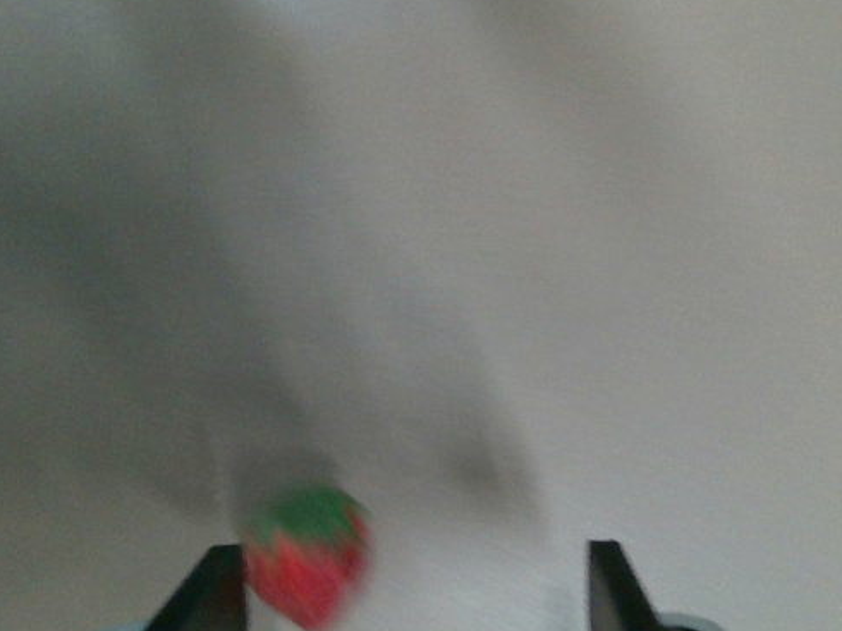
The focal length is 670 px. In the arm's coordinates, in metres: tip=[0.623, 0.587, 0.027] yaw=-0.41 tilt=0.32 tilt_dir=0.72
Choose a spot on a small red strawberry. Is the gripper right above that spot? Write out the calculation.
Small red strawberry: at (306, 545)
Where the gripper would land: (411, 549)
Error right in the picture ≈ -0.028 m
Error up in the picture ≈ 0.003 m
Picture right, in the arm's axes = (cos(yaw), sin(yaw)) = (cos(-0.41), sin(-0.41)) = (0.917, -0.399)
Picture up, in the arm's axes = (-sin(yaw), cos(yaw)) = (0.399, 0.917)
Move = error right * picture right + error up * picture up = -0.028 * (0.917, -0.399) + 0.003 * (0.399, 0.917) = (-0.024, 0.014) m
New position = tip + move = (0.623, 0.587) + (-0.024, 0.014) = (0.599, 0.601) m
Length of the move = sqrt((-0.024)^2 + 0.014^2) = 0.028 m
Lined up (within 0.02 m)? 0.028 >= 0.02, so no
